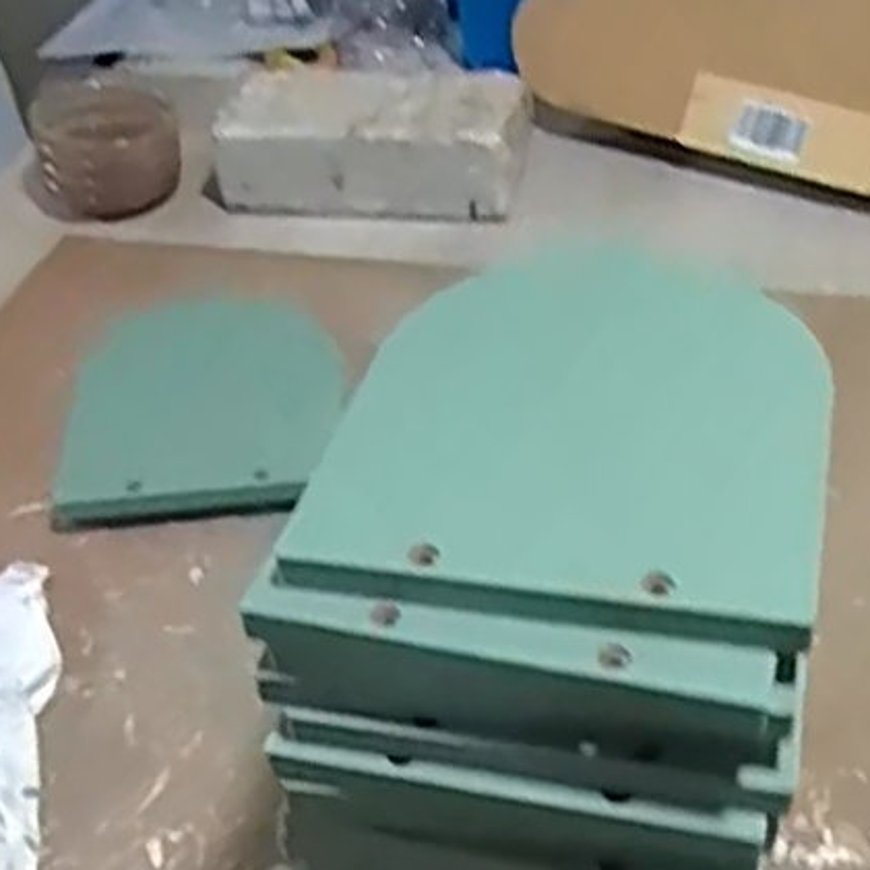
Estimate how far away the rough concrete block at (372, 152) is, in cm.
94.4
